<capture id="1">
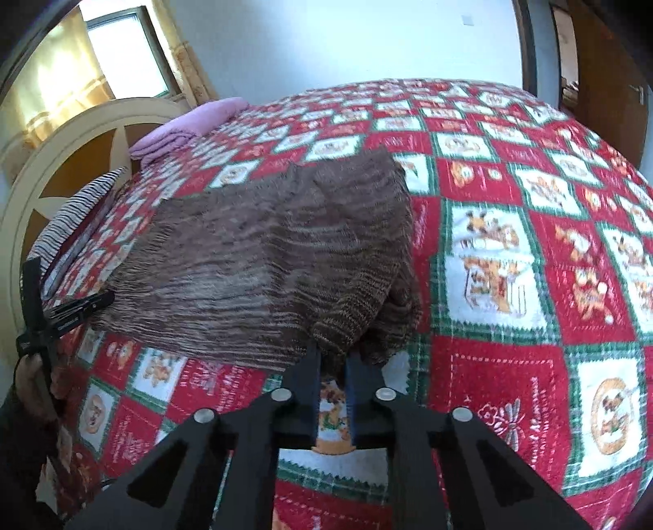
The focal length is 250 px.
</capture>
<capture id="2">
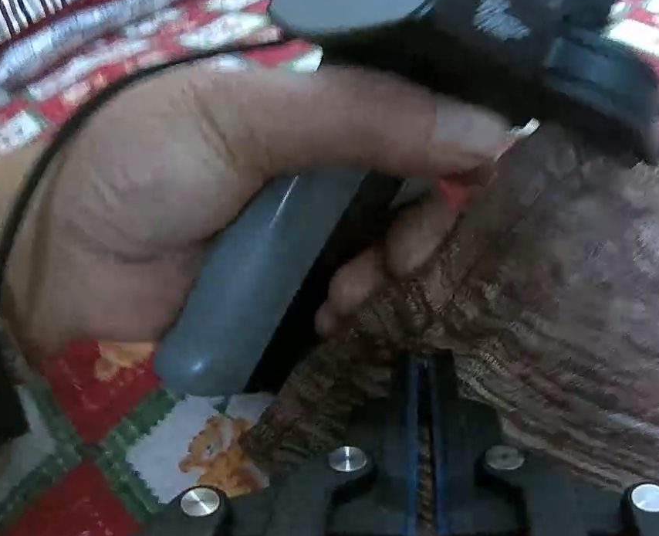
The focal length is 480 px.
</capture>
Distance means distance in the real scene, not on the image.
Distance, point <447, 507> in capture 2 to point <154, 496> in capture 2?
11.2 centimeters

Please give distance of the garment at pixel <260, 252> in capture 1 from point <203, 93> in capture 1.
184.5 centimeters

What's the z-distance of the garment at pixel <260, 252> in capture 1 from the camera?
20.9 centimeters

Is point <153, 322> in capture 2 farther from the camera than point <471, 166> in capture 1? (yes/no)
No

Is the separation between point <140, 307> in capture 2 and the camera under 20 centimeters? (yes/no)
Yes

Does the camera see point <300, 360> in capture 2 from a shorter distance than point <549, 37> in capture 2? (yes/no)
No

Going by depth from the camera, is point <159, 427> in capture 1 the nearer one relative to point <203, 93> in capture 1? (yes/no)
Yes

